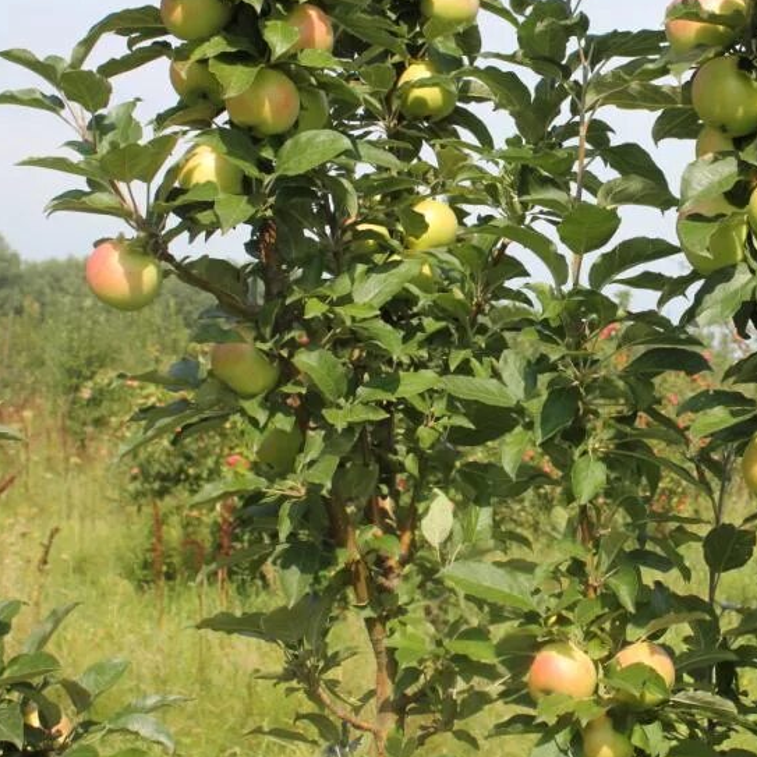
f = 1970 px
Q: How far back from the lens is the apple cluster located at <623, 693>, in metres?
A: 1.636
